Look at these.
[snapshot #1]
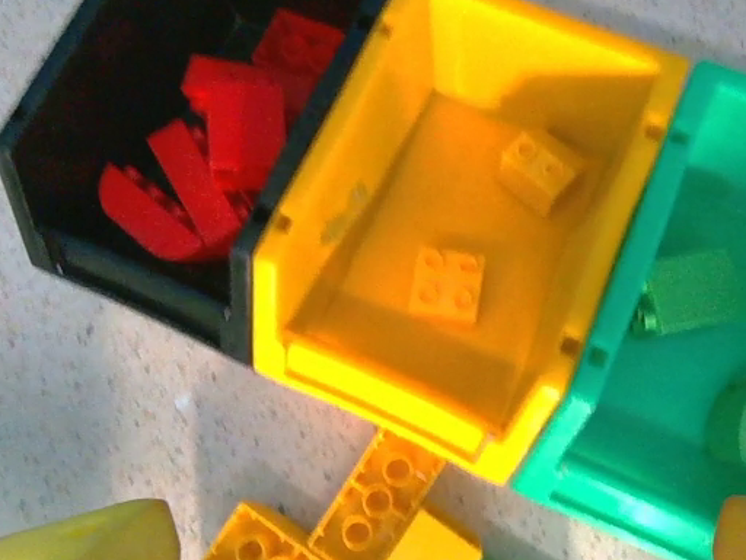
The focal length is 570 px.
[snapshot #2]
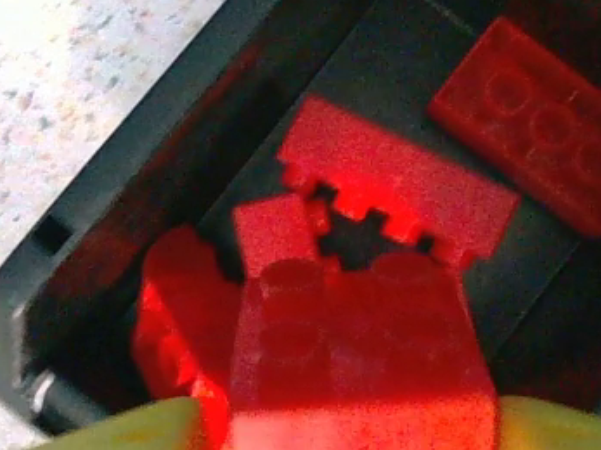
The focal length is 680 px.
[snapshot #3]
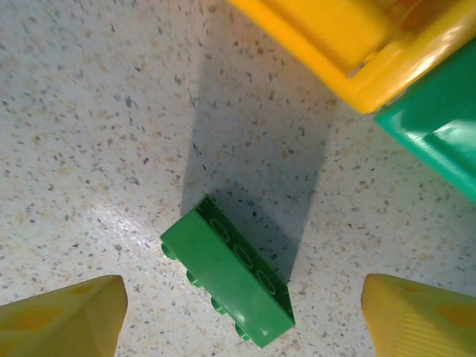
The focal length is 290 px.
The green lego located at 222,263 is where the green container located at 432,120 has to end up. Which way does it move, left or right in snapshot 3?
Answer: left
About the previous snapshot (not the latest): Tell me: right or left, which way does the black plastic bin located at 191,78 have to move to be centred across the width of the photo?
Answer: right
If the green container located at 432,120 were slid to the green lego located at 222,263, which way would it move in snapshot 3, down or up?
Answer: down
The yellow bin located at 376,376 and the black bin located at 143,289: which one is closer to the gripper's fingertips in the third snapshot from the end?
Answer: the yellow bin
